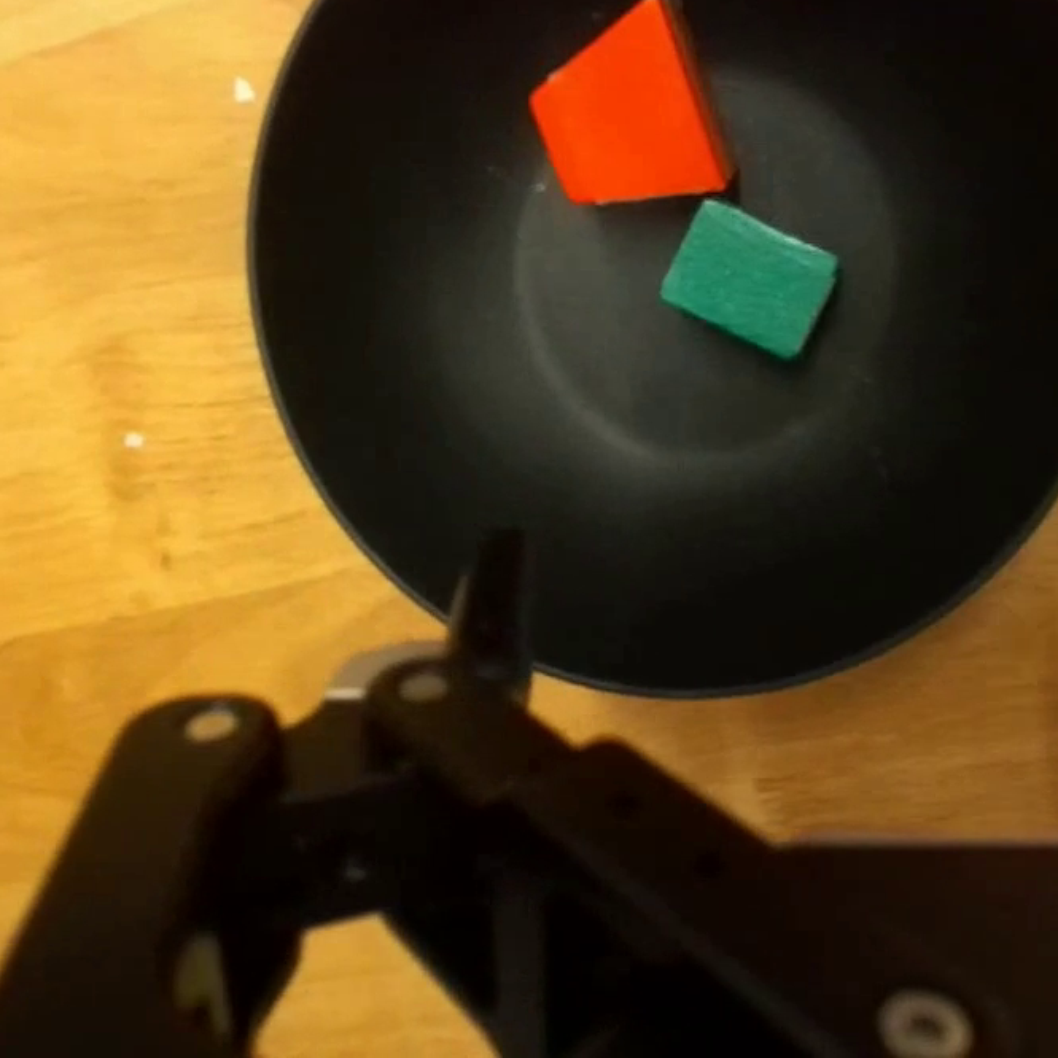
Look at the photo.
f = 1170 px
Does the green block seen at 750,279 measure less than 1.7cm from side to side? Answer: No
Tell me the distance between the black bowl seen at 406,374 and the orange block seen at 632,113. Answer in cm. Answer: 7.9cm
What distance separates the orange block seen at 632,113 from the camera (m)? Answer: 0.237m
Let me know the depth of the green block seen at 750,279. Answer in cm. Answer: 24.5cm
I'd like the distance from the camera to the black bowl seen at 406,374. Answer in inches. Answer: 10.6in
